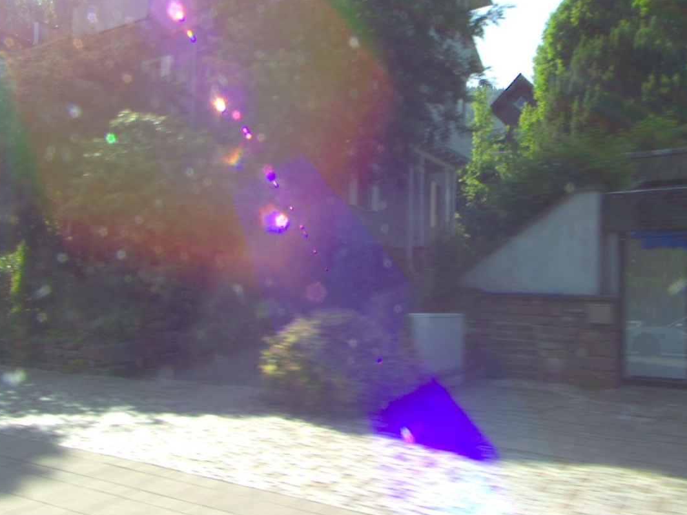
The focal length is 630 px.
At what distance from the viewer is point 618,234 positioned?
10584 millimetres

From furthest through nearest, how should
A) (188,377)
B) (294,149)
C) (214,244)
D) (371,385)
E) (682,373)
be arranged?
(294,149), (214,244), (682,373), (188,377), (371,385)

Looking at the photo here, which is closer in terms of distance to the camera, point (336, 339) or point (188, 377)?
point (336, 339)

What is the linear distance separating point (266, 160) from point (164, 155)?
282 cm

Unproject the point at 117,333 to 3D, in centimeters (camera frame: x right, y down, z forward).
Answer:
(-392, 127, 1087)

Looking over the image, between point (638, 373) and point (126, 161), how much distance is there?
33.1 feet

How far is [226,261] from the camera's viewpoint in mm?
11950

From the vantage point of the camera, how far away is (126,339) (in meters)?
10.9

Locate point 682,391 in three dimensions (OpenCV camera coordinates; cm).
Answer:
(534, 204, 1005)

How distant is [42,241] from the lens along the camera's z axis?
1537 cm

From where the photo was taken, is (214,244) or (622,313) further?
(214,244)

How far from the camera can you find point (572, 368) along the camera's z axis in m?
10.4

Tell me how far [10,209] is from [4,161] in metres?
1.12

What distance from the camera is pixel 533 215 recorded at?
11.4 meters

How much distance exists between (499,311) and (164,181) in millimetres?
6417

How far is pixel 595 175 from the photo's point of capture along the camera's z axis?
11582 mm

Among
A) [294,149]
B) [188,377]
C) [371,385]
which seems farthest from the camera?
[294,149]

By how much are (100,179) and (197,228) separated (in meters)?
2.06

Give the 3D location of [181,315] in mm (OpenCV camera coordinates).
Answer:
(-2992, 1030, 11554)

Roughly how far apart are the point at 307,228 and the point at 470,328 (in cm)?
953

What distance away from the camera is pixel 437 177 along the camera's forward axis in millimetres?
25740

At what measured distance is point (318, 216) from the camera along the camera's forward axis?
19.4 meters

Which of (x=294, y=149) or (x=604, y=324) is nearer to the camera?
(x=604, y=324)
